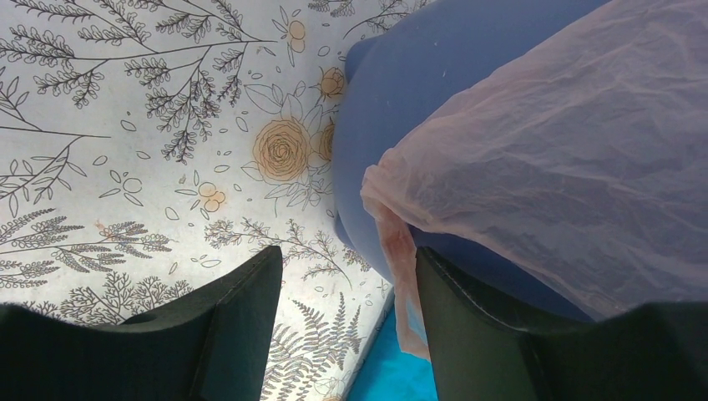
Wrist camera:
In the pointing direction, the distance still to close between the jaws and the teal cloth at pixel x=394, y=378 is 0.7 centimetres.
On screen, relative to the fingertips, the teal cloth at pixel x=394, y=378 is lower.
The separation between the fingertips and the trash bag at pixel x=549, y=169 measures 8.0 centimetres.
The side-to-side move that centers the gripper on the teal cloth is 3.8 centimetres right.
